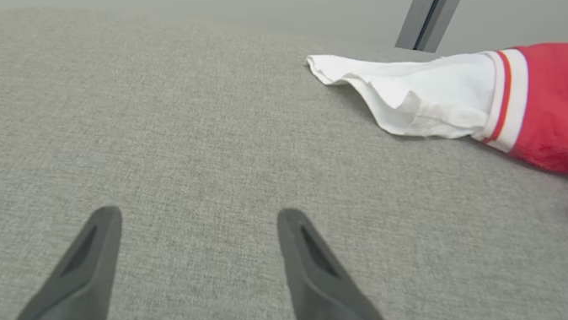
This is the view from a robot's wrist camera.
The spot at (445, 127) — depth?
26.0 cm
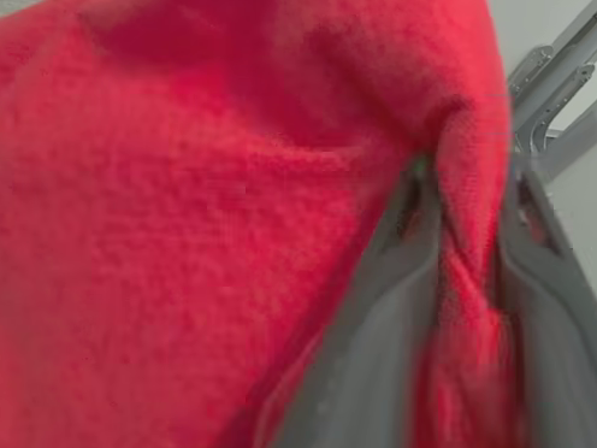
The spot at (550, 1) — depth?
74.5 cm
